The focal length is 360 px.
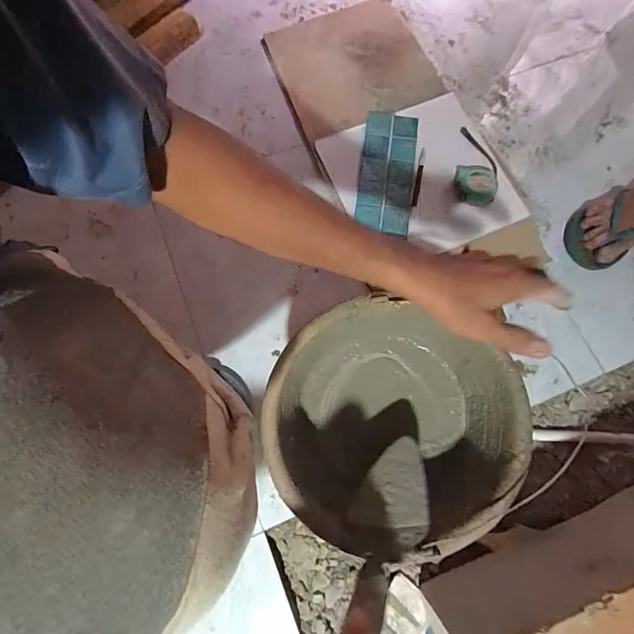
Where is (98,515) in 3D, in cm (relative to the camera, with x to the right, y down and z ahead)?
(-8.2, 7.4, 13.6)

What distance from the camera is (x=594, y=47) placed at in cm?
82.7

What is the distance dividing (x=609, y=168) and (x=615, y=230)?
6.90 inches

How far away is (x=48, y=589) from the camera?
12.5cm

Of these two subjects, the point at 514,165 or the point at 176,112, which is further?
the point at 514,165

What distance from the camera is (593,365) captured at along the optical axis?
616 millimetres

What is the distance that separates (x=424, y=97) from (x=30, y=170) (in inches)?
28.85

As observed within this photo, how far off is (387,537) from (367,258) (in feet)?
0.906

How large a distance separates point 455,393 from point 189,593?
1.409 ft

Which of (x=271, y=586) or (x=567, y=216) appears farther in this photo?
(x=567, y=216)

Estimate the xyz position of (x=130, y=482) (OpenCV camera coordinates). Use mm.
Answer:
(-74, 66, 145)

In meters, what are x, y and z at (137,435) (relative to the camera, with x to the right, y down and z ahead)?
(-0.078, 0.051, 0.158)

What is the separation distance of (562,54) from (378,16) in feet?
1.368

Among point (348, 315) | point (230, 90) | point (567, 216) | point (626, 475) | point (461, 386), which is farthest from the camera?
point (230, 90)

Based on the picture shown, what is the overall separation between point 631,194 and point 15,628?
3.081 ft

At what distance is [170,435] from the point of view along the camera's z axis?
16.8 cm

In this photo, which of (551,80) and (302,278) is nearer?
(302,278)

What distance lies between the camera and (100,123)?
0.738 feet

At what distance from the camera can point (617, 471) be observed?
0.606 meters

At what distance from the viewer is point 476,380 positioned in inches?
18.37

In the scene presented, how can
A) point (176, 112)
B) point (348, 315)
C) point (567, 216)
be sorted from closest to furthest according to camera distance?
1. point (176, 112)
2. point (348, 315)
3. point (567, 216)

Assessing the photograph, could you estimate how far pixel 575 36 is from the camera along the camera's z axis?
816mm

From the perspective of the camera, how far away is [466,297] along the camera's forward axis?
30.4cm
